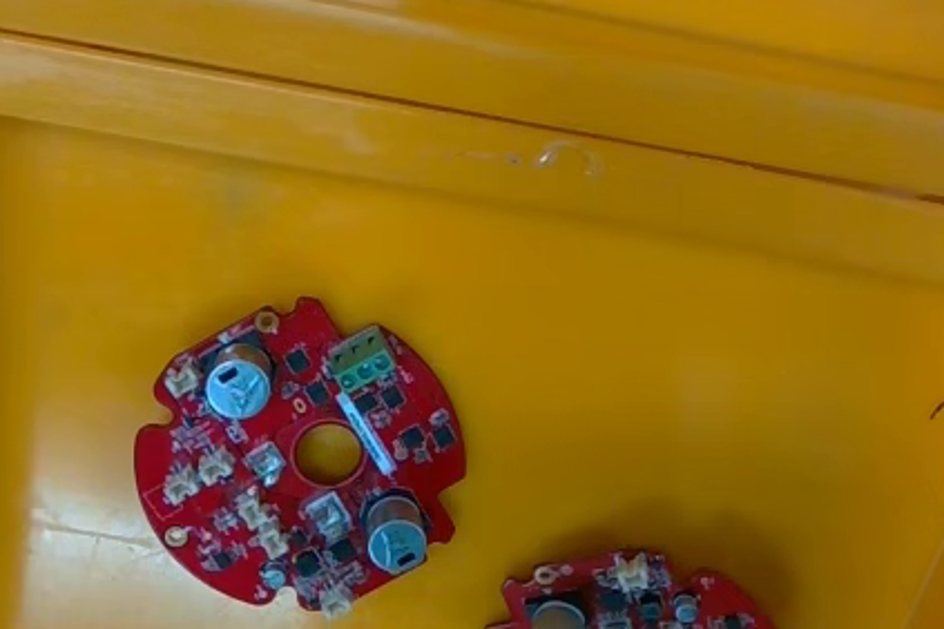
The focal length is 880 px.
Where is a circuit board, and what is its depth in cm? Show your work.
Pixel: (237, 505)
Edge pixels: (164, 542), (431, 375)
Apparent span = √((431 - 164)² + (542 - 375)²) = 315 px
Real span ≈ 9.0 cm
Depth = focal length · real span / apparent span = 880 · 9.0 / 315 = 25.1 cm
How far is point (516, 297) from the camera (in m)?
0.239
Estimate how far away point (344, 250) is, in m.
0.236
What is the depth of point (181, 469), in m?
0.244
